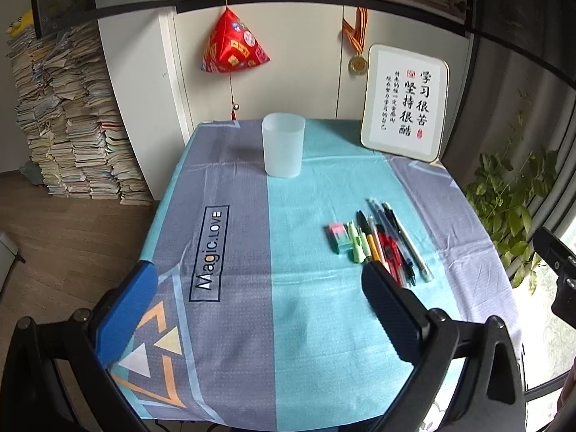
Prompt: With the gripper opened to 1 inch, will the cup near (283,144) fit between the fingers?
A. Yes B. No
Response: B

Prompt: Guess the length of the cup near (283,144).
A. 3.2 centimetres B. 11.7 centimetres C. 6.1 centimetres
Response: B

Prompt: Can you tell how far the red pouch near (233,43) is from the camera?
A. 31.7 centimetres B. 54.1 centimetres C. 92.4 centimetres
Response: B

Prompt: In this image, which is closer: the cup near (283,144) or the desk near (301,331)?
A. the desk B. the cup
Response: A

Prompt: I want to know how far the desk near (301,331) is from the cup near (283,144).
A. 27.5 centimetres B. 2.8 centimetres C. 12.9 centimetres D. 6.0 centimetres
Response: A

